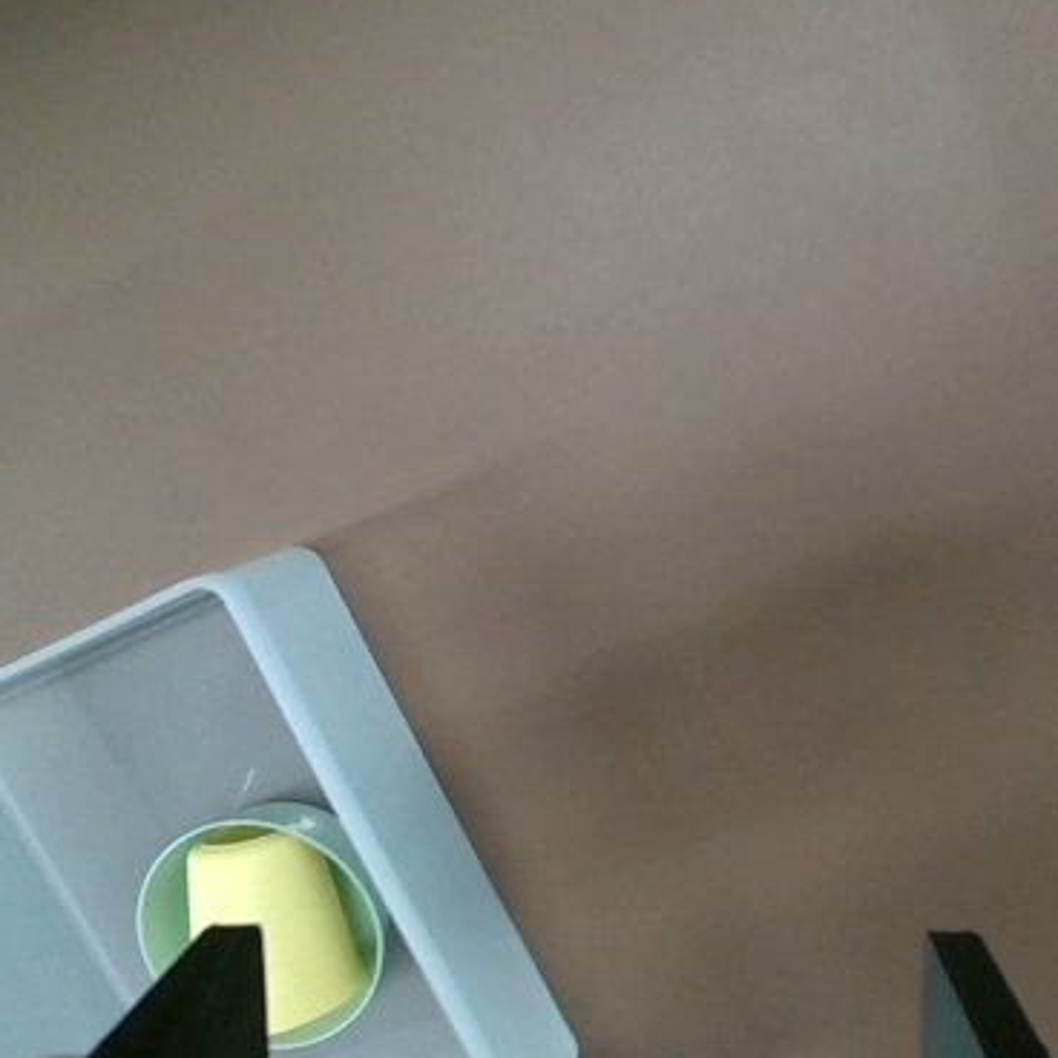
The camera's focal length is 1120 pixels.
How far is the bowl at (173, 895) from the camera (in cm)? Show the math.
Actual size ~ 12.3 cm
Edge pixels: (205, 827), (322, 1038)
Size in the image = sqrt((322 - 205)**2 + (1038 - 827)**2) = 241 px
Distance = focal length * actual size / size in the image = 1120 * 12.3 / 241 = 57.2 cm
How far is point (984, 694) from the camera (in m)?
0.52
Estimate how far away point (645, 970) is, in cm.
57.5
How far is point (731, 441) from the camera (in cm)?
50.3
